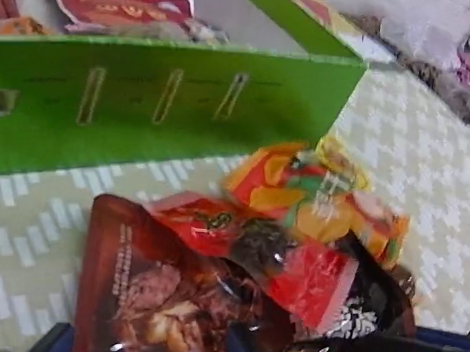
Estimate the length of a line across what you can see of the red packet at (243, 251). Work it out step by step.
Actual span ≈ 8.5 cm
Endpoints: (150, 208), (345, 299)
Span in pixels = √((345 − 150)² + (299 − 208)²) = 215 px
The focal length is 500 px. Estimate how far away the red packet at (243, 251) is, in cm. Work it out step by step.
Distance from the camera = focal length × actual span ÷ span in pixels = 500 × 8.5 ÷ 215 = 19.8 cm
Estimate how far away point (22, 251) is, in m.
0.188
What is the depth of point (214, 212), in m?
0.205
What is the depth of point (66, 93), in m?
0.192
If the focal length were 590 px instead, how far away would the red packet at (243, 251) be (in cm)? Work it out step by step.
Distance from the camera = focal length × actual span ÷ span in pixels = 590 × 8.5 ÷ 215 = 23.3 cm
